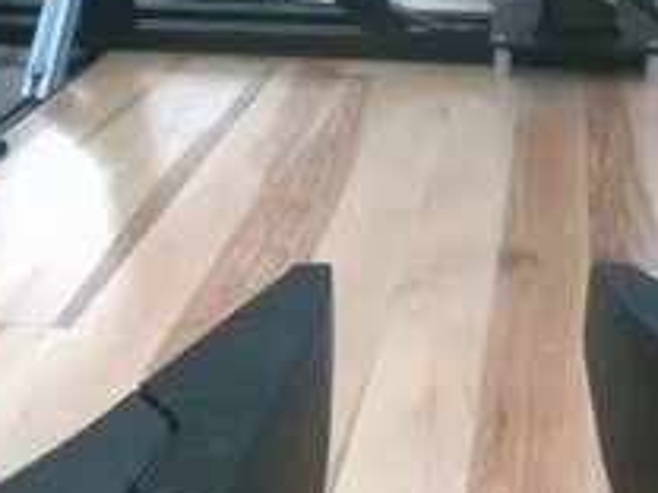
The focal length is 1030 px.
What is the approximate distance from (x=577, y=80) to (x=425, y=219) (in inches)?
9.18

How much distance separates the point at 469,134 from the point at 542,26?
146 millimetres

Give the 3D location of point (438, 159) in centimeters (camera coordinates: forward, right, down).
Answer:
(58.9, 6.3, -5.1)

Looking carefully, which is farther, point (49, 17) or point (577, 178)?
point (49, 17)

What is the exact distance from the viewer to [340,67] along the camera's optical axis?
73.4 cm

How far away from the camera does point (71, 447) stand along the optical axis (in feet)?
0.23

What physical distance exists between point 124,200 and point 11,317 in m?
0.12

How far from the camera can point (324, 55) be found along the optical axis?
0.76 meters

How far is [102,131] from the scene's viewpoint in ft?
2.12

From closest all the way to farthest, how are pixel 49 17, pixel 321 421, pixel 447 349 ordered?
pixel 321 421
pixel 447 349
pixel 49 17

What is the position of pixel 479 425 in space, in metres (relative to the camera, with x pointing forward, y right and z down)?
(0.383, 0.055, 0.064)

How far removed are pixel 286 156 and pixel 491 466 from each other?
28.1 cm

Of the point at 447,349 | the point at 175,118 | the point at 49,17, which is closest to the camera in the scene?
the point at 447,349

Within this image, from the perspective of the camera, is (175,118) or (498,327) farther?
(175,118)

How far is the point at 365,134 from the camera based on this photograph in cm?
62.5

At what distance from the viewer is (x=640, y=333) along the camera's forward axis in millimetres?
87

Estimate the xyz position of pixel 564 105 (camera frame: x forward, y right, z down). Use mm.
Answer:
(657, 153, -92)

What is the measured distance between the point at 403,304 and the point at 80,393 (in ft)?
0.46

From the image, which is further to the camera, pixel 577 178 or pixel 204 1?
pixel 204 1

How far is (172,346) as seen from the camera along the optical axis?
43.6 centimetres

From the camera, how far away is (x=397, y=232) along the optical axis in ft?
1.69

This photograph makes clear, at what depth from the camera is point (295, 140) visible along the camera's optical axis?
0.62 metres

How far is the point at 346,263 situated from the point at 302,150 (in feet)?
0.45
